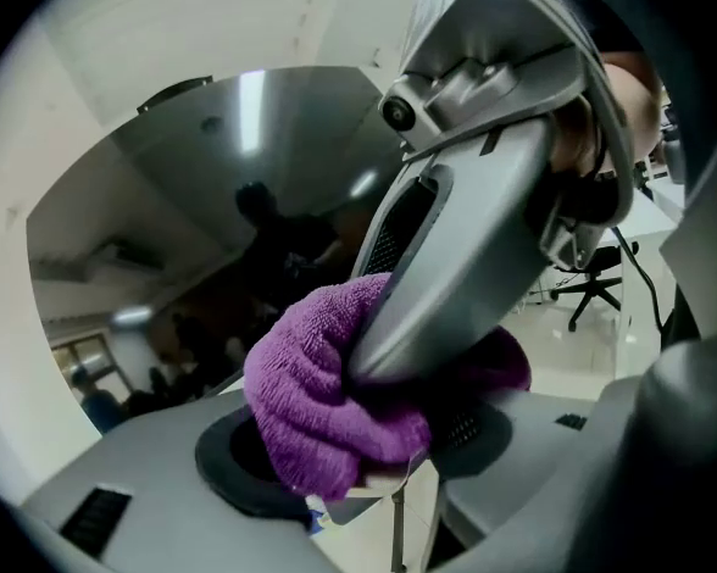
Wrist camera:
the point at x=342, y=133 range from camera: 41.7 centimetres
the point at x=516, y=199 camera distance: 3.7 centimetres
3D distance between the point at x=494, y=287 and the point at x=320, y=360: 6.9 centimetres
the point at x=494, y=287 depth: 4.8 centimetres
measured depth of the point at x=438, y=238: 6.1 centimetres
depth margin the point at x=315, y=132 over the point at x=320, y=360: 31.4 centimetres
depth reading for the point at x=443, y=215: 6.4 centimetres
